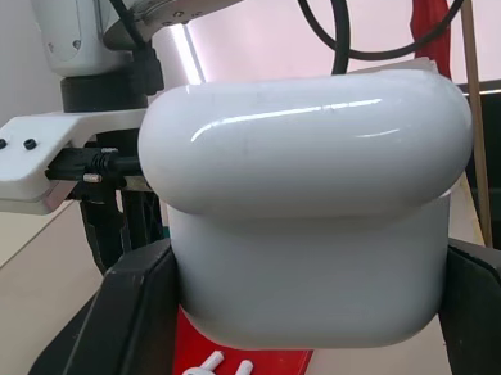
Query: Any idea how wide the case is in mm? Format: JSON
Result: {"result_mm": 48}
